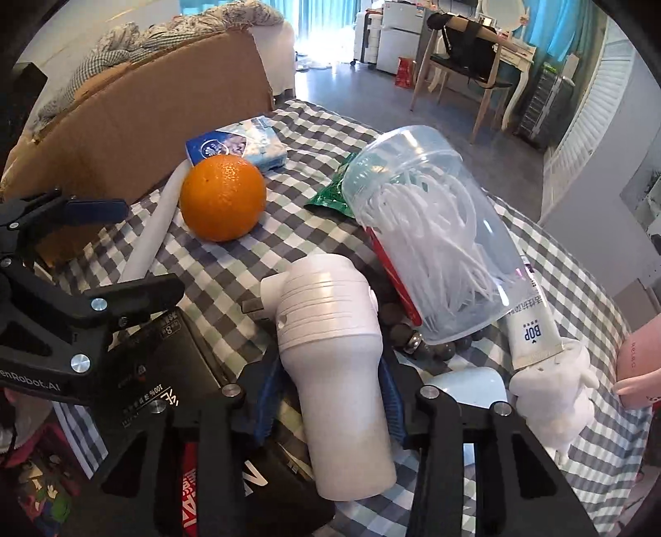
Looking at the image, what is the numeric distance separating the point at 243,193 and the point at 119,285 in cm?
8.2

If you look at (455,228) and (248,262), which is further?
(248,262)

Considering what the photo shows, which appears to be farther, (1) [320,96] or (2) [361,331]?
(1) [320,96]

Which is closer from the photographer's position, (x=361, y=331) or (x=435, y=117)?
(x=361, y=331)

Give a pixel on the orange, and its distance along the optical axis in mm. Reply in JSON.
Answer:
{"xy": [223, 197], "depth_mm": 124}

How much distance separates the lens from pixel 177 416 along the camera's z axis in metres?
0.064

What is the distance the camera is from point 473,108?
154.5 centimetres

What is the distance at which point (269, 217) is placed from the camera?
161mm

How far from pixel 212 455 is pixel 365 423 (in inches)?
2.07

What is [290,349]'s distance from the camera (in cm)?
8.9

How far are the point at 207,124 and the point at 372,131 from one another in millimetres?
152

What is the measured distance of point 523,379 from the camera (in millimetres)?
97

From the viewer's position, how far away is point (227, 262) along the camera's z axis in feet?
0.469

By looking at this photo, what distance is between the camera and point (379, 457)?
0.074 metres

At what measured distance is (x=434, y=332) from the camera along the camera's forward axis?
98 mm

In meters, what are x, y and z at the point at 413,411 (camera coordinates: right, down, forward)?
(0.027, 0.044, 0.072)

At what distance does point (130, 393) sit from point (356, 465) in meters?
0.102

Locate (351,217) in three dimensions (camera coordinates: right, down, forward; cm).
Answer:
(1.3, -3.8, 15.9)
